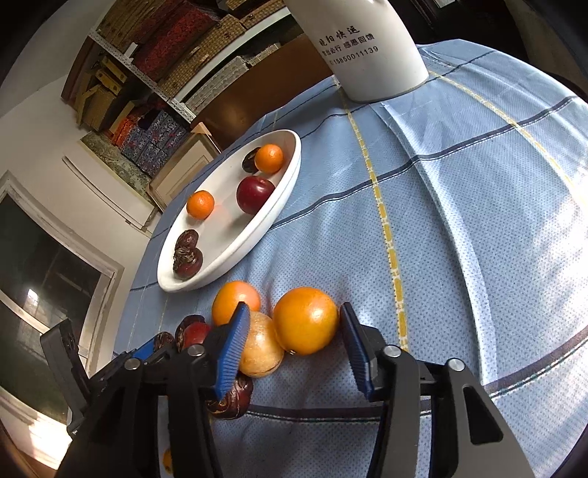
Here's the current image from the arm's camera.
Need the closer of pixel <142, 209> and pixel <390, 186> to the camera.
pixel <390, 186>
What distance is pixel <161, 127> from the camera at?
106.1 cm
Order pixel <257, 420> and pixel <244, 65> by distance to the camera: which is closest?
pixel <257, 420>
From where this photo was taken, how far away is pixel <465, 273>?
9.5 cm
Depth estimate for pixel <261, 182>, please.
20.5 cm
